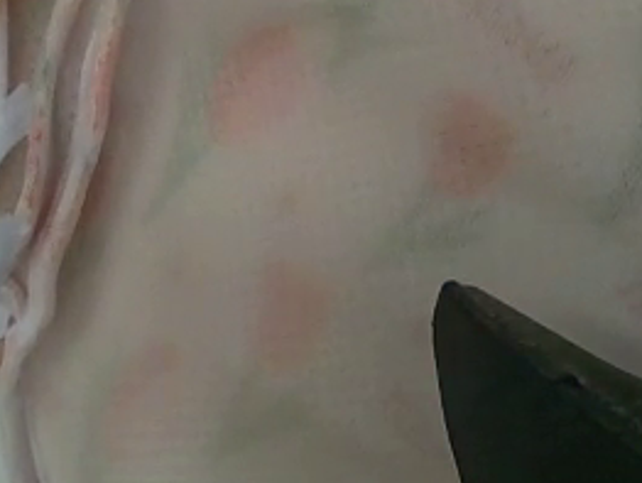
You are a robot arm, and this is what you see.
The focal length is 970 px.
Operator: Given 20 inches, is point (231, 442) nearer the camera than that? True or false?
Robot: True.
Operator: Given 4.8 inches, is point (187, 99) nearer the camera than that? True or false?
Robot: False.
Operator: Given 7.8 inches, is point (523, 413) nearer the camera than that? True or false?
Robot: True.
